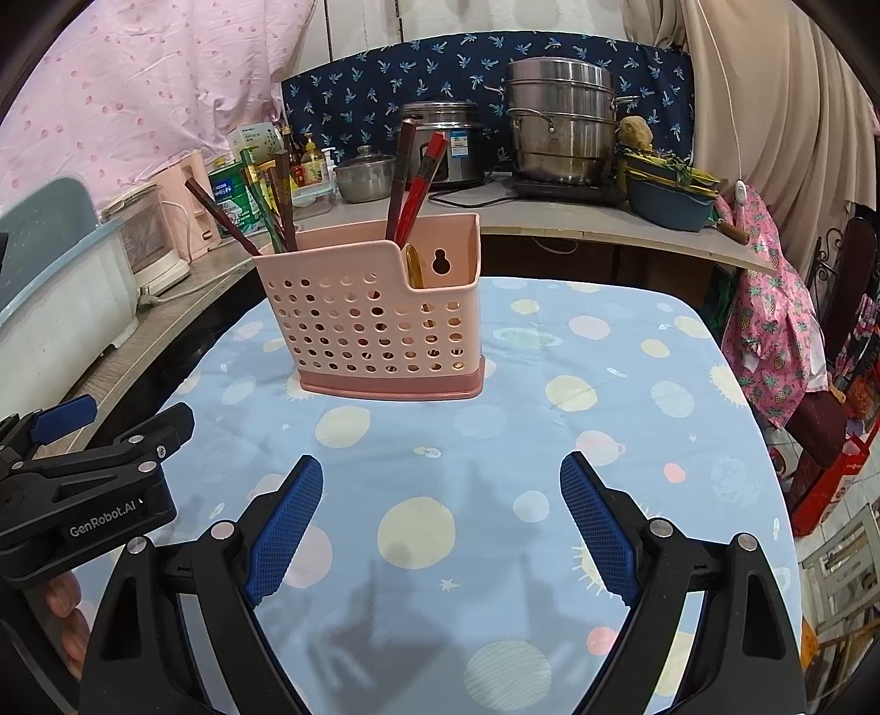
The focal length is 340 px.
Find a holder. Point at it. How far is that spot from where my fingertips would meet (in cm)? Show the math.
Where the fingertips would meet: pixel (445, 463), depth ~ 12.9 cm
Holder: pixel (380, 325), depth ~ 26.5 cm
Forward = object depth - fingertip depth = 26.5 - 12.9 = 13.6 cm
Right of the fingertips ~ -5.0 cm
Down from the fingertips ~ -7.1 cm
Straight-line distance = sqrt(forward**2 + right**2 + down**2) = sqrt(13.6**2 + (-5.0)**2 + (-7.1)**2) = 16.1 cm
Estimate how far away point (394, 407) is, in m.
0.30
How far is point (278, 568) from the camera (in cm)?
6.7
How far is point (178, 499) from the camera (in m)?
0.23
